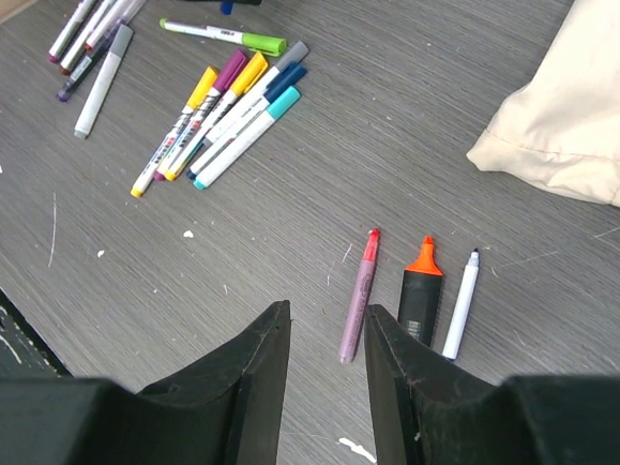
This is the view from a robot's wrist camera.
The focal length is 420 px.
[request] How far ahead, along the approach direction, is the white pen barrel at (465, 294) from the gripper fingers in centimeters?
[reply] 8.9 centimetres.
[request] What depth does the camera see the purple pen cap at (237, 61) at in centimeters?
[reply] 37.1 centimetres.
[request] Which way should the end effector shift to line up with the white pen barrel at (465, 294), left or right?
[reply] Right.
[request] To get my fingers lined up with the purple pen cap at (237, 61), which way and how far do I move sideways in centimeters?
[reply] Left 8.3 centimetres.
